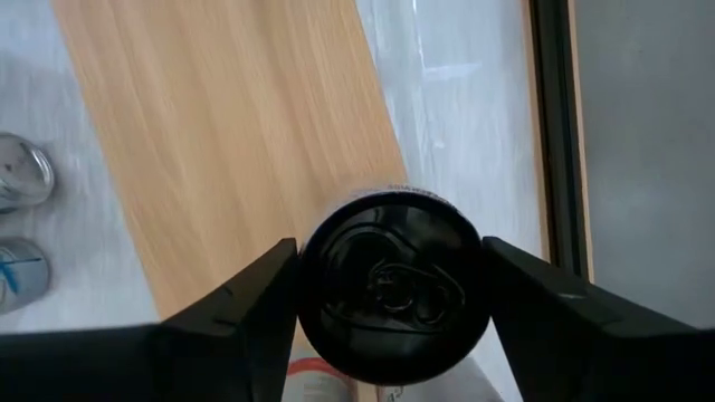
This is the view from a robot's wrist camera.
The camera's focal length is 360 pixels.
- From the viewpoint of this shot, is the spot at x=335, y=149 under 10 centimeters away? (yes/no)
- No
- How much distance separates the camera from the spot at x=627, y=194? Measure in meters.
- 0.507 meters
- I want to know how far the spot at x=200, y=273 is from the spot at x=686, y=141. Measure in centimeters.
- 63.6 centimeters
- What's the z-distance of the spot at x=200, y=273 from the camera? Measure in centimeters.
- 25.0 centimeters
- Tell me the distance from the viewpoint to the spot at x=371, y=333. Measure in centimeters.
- 9.8 centimeters
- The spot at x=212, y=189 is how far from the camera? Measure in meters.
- 0.247 meters
